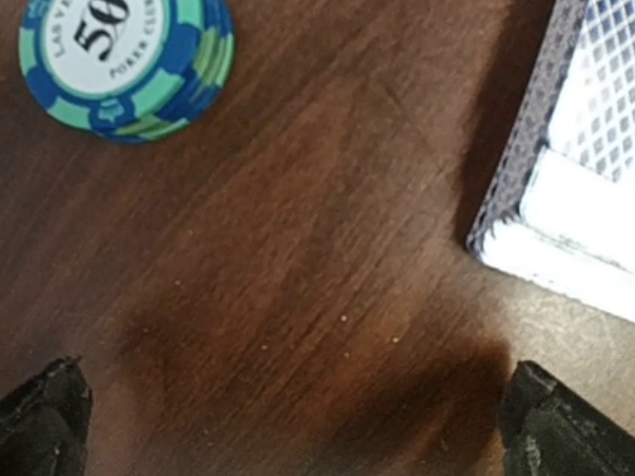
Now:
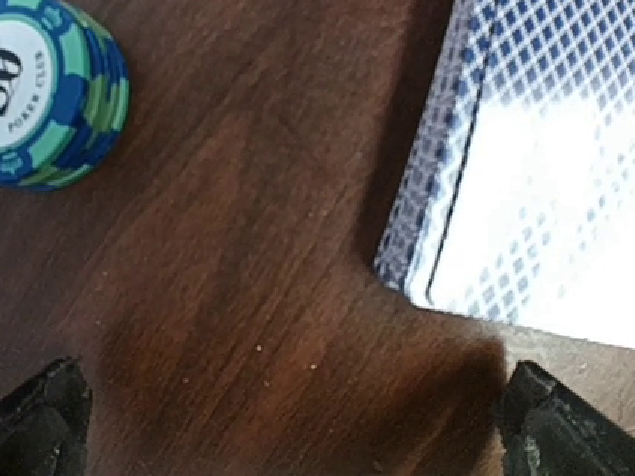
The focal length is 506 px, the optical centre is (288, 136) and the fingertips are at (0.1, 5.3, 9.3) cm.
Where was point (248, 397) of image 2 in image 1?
[327, 367]
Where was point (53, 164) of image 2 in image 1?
[156, 114]
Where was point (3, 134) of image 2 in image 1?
[104, 80]
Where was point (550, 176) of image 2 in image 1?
out of view
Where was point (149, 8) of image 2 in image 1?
out of view
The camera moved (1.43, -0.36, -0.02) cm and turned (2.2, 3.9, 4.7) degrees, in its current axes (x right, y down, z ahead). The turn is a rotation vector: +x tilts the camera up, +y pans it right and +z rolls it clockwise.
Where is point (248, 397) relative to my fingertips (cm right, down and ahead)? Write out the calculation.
In image 1: (327, 367)
Lens distortion: too large to triangulate
Estimated depth ≈ 10.0 cm
Right of the camera ≈ -0.9 cm
Down from the camera ≈ 5.7 cm
From the fingertips = (right, down, depth) − fingertips = (-0.9, 5.7, 10.0) − (0.1, 5.3, 9.3) = (-1.0, 0.4, 0.7) cm
Between the fingers? yes
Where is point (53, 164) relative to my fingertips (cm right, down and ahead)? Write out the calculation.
In image 1: (156, 114)
Lens distortion: too large to triangulate
Estimated depth ≈ 9.0 cm
Right of the camera ≈ -4.5 cm
Down from the camera ≈ 0.5 cm
From the fingertips = (right, down, depth) − fingertips = (-4.5, 0.5, 9.0) − (0.1, 5.3, 9.3) = (-4.6, -4.8, -0.3) cm
Between the fingers? no
